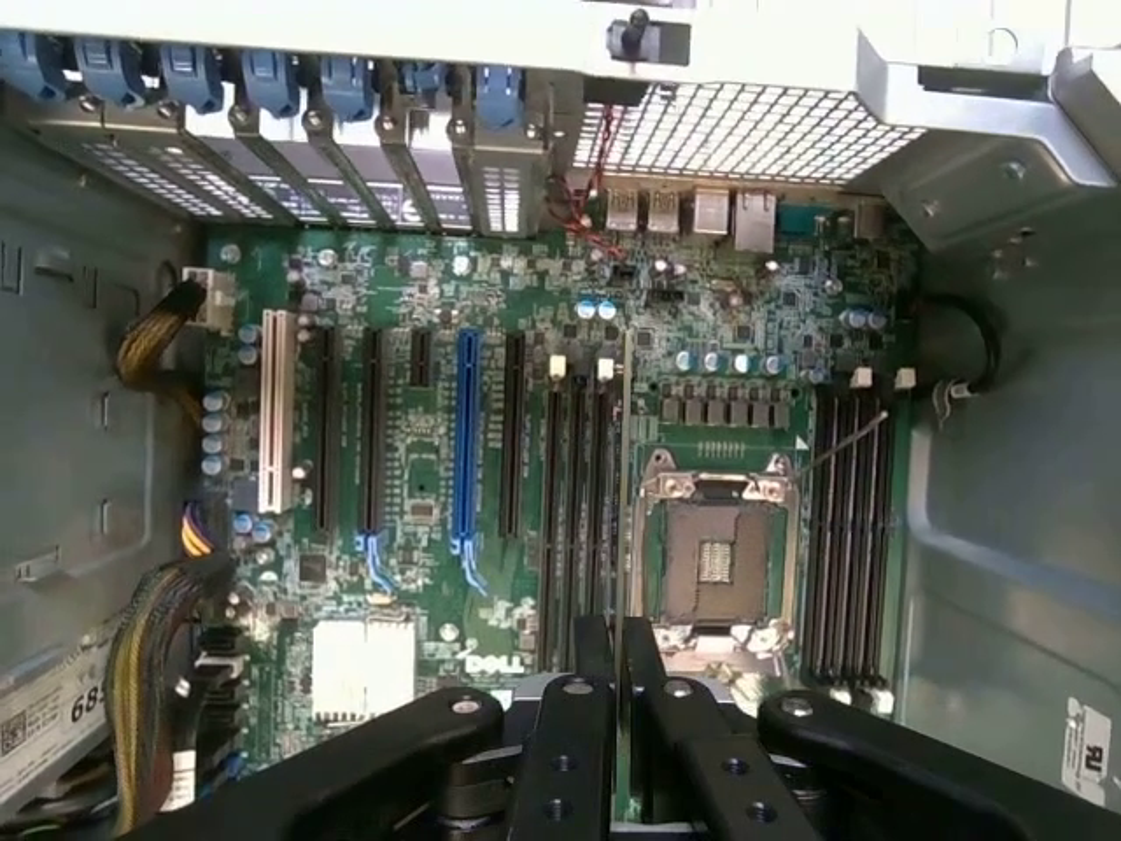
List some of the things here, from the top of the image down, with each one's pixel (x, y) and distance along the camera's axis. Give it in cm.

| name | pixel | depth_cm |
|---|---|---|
| blue plastic latch | [111, 70] | 17.6 |
| blue plastic latch | [191, 76] | 17.7 |
| blue plastic latch | [415, 77] | 18.6 |
| blue plastic latch | [345, 83] | 18.0 |
| blue plastic latch | [272, 86] | 17.9 |
| blue plastic latch | [500, 100] | 18.4 |
| black RAM slot | [421, 340] | 29.8 |
| black RAM slot | [375, 342] | 29.8 |
| black yellow cable bundle | [141, 349] | 23.2 |
| black RAM slot | [328, 402] | 29.7 |
| blue expansion slot | [468, 403] | 30.1 |
| black RAM slot | [514, 407] | 30.2 |
| black RAM slot | [554, 410] | 30.7 |
| black RAM slot | [885, 433] | 31.9 |
| black RAM slot | [599, 454] | 31.2 |
| green motherboard | [428, 458] | 31.0 |
| black RAM slot | [575, 479] | 31.1 |
| white PCI slot | [275, 491] | 29.1 |
| black yellow cable bundle | [139, 684] | 22.4 |

